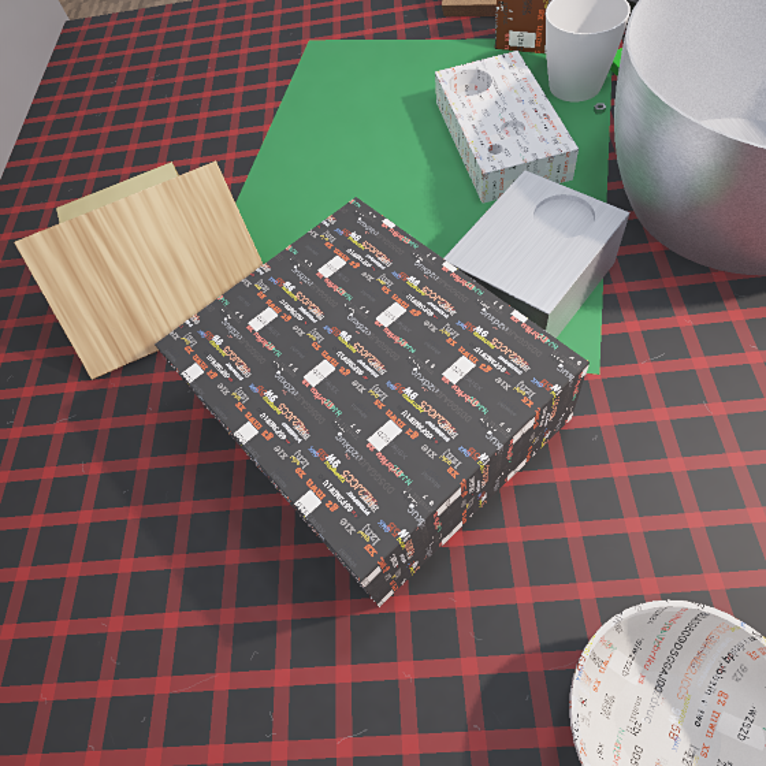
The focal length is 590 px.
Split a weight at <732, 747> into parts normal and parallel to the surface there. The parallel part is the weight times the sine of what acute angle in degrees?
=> 37
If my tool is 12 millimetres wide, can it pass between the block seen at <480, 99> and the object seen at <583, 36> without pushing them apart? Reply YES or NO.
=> YES.
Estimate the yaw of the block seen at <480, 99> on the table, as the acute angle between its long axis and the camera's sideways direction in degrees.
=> 77
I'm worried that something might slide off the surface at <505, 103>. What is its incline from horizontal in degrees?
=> 0
